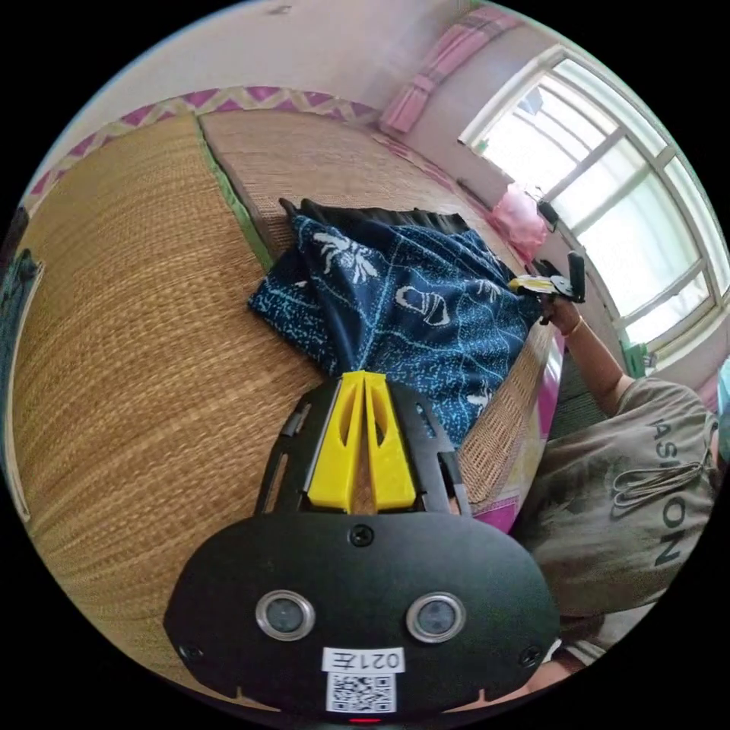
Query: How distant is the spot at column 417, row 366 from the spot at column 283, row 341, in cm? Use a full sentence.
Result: The segment joining the spot at column 283, row 341 and the spot at column 417, row 366 has a length of 17.5 cm.
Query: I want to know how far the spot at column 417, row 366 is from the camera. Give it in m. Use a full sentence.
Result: The camera sees the spot at column 417, row 366 at a depth of 0.287 m.
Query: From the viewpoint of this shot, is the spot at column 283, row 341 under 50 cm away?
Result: yes
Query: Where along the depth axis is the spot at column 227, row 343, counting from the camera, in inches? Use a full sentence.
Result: Relative to the camera, the spot at column 227, row 343 sits at a depth of 7.9 in.
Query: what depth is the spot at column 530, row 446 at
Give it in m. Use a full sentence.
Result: From the lens, the spot at column 530, row 446 is about 0.373 m away.
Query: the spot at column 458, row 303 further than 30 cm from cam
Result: yes
